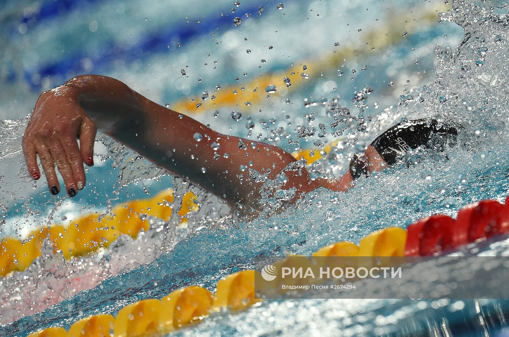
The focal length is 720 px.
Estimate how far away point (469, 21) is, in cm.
160.1
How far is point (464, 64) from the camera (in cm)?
155.3
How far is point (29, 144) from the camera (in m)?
0.965
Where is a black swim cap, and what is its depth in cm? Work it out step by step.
Location: (403, 141)
Opposite edges: (349, 166), (451, 126)
Span in pixels = sqrt((451 - 349)^2 + (166 - 126)^2) = 110 px
Actual span ≈ 20.6 cm
Distance from the camera = focal length * actual span / span in pixels = 720 * 20.6 / 110 = 134.8 cm
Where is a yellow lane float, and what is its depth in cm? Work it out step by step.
Location: (185, 306)
Opposite edges: (164, 319), (211, 292)
Span in pixels = sqrt((211 - 164)^2 + (319 - 292)^2) = 54 px
Actual span ≈ 7.7 cm
Distance from the camera = focal length * actual span / span in pixels = 720 * 7.7 / 54 = 102.7 cm
